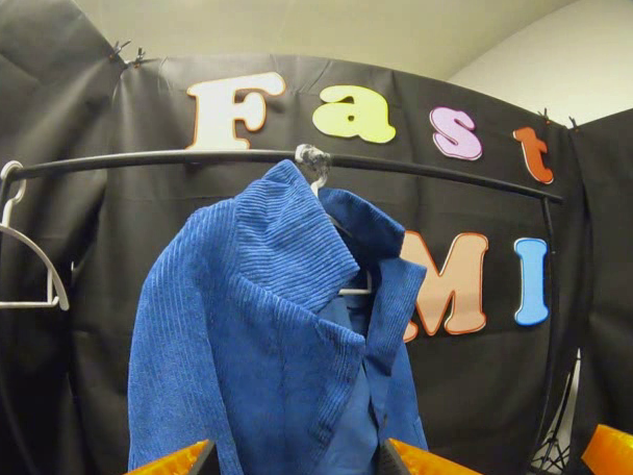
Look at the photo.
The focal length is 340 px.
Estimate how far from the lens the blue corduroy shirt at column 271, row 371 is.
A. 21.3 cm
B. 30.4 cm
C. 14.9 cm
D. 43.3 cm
A
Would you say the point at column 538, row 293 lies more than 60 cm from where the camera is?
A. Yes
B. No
A
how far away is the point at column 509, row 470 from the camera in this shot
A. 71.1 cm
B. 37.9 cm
A
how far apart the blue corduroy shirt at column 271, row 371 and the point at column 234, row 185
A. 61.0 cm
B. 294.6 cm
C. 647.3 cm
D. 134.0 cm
A
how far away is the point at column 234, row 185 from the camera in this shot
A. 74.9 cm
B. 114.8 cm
A
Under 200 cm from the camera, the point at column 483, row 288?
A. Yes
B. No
A
